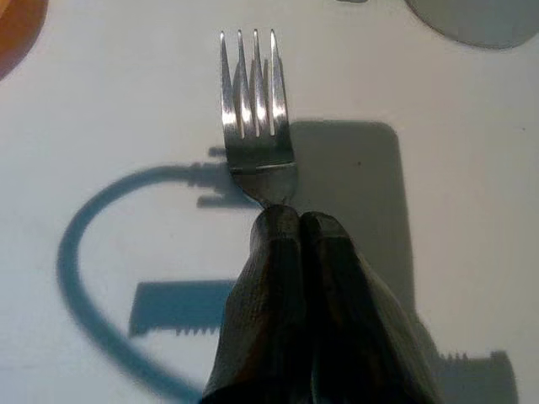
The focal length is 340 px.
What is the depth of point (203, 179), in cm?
12.4
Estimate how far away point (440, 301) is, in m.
0.12
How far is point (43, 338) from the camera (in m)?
0.10
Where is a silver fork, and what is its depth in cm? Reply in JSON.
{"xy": [263, 167], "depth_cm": 12.9}
